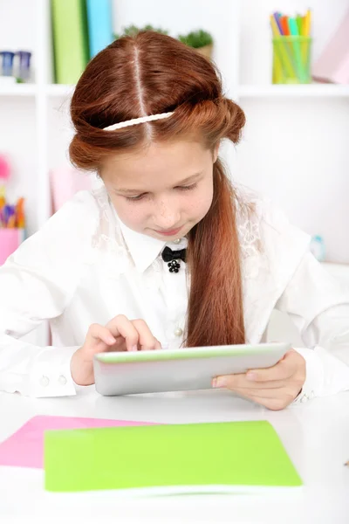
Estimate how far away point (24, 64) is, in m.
2.510
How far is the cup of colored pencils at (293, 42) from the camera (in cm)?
238.9
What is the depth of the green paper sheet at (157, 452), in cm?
84.9
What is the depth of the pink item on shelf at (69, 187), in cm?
243.0
